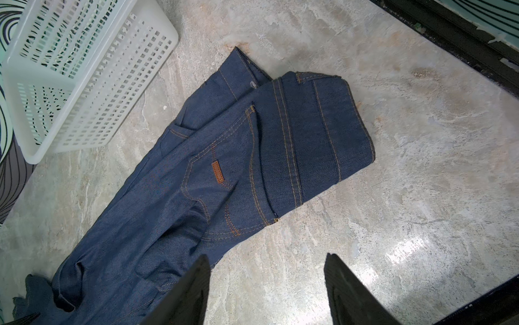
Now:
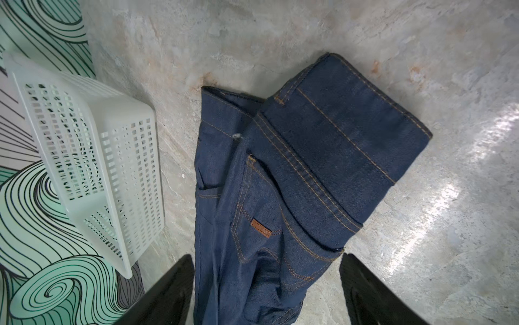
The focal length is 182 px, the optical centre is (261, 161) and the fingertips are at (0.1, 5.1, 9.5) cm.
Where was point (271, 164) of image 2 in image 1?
[267, 117]
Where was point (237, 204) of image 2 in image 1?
[212, 142]
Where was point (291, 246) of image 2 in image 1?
[242, 189]
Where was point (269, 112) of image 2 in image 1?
[286, 81]
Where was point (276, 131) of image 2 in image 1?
[284, 95]
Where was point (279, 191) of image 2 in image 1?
[259, 140]
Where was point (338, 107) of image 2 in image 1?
[331, 110]
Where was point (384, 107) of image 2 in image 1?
[357, 127]
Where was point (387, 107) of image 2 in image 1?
[359, 128]
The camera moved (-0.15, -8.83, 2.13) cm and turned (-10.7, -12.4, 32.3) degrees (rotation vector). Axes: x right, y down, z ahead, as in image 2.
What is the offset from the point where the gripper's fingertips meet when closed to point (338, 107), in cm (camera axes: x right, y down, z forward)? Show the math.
Match in image 1: (331, 110)
Lens distortion: small
With the camera's turn undone = (331, 110) rotated by (10.7, 12.4, -32.3) degrees = (330, 16)
Parallax in y = 16 − 107 = -91 px
Pixels from centre = 16 − 161 = -145 px
Depth = (focal length × move down − pixels from centre × move ahead) ÷ parallax = (182 × (-8.83) − (-145) × 2.13) ÷ (-91) = (-1607.06 − (-308.85)) ÷ (-91) = -1298.21 ÷ (-91) = 14.3 cm
Right of the camera ≈ 6.0 cm
Down from the camera ≈ -3.9 cm
From the fingertips = (right, down, depth) − fingertips = (6.0, -3.9, 14.3) − (0.1, 5.1, 9.5) = (5.9, -9.0, 4.8) cm
Is that point where the fingertips would close? no
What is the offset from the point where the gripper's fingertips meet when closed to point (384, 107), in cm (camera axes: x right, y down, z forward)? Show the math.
Match in image 1: (357, 127)
Lens distortion: small
With the camera's turn undone = (357, 127) rotated by (10.7, 12.4, -32.3) degrees = (370, 13)
Parallax in y = 13 − 107 = -94 px
Pixels from centre = 13 − 161 = -148 px
Depth = (focal length × move down − pixels from centre × move ahead) ÷ parallax = (182 × (-8.83) − (-148) × 2.13) ÷ (-94) = (-1607.06 − (-315.24)) ÷ (-94) = -1291.82 ÷ (-94) = 13.7 cm
Right of the camera ≈ 9.2 cm
Down from the camera ≈ -3.8 cm
From the fingertips = (right, down, depth) − fingertips = (9.2, -3.8, 13.7) − (0.1, 5.1, 9.5) = (9.1, -8.9, 4.2) cm
Is that point where the fingertips would close? no
